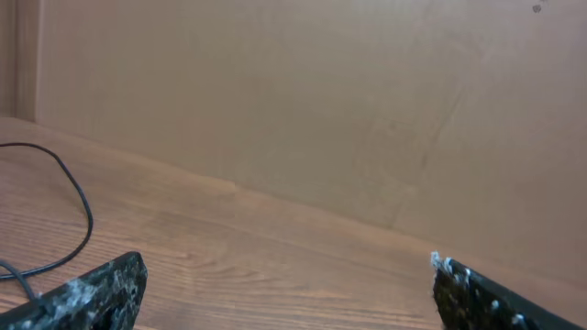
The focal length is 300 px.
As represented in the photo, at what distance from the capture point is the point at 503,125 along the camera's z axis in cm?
61.8

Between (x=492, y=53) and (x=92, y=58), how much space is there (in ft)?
2.545

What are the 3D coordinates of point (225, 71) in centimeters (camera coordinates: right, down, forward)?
(-13.6, -18.4, 58.4)

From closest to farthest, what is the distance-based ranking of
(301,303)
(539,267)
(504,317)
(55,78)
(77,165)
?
(504,317) < (301,303) < (77,165) < (55,78) < (539,267)

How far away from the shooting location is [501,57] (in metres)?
0.569

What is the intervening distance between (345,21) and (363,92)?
136 mm

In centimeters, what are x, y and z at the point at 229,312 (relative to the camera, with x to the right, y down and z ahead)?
(-7.9, 17.9, 36.2)

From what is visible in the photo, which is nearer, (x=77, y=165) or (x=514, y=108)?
(x=77, y=165)

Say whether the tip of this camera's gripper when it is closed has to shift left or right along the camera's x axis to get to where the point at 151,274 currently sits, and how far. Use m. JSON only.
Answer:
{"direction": "left", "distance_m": 0.179}

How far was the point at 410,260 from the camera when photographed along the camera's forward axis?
60.2 cm

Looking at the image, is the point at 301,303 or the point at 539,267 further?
the point at 539,267

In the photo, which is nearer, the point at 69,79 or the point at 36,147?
the point at 36,147

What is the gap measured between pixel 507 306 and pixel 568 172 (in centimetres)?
81.6

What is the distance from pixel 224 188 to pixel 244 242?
6.82 inches

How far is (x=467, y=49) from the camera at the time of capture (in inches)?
22.20

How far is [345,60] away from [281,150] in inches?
8.78

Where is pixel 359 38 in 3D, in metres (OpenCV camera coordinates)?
(0.124, -0.238, 0.560)

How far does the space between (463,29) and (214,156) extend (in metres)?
0.552

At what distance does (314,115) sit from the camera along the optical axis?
2.014 feet

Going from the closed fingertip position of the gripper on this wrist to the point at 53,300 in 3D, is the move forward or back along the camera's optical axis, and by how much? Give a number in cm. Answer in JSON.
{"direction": "back", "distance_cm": 3.3}

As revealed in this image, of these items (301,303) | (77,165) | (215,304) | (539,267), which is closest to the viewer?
(215,304)

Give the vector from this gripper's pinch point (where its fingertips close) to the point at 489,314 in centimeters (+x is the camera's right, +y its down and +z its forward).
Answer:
(4.8, 0.2, -2.5)

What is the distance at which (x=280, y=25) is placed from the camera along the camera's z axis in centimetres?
55.2

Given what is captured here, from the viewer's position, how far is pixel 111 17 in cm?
55.1

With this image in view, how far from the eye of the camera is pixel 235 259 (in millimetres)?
448

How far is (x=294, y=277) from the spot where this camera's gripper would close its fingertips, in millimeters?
384

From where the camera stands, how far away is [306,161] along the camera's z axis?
0.651 m
